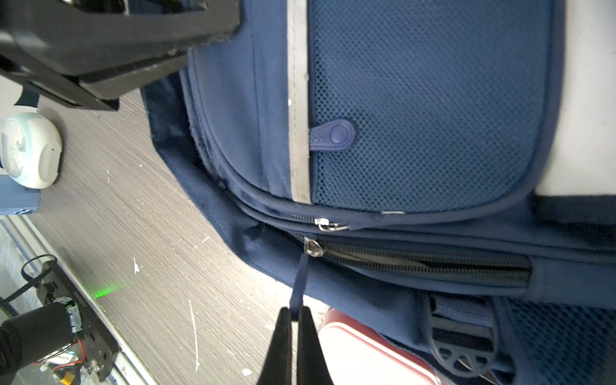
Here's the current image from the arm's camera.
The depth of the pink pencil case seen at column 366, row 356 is 6.1 in.
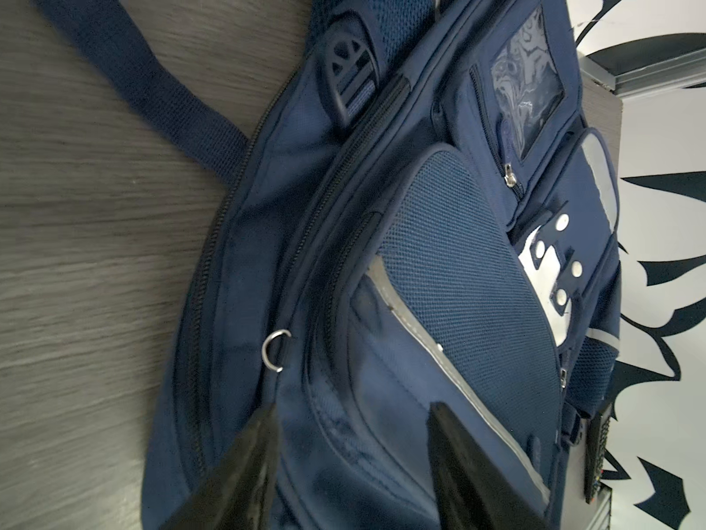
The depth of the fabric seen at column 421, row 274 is 5.8 in.
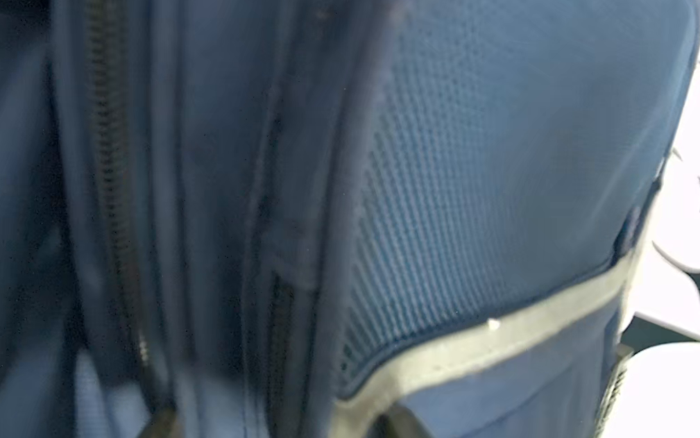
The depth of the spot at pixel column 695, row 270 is 27.5 in.
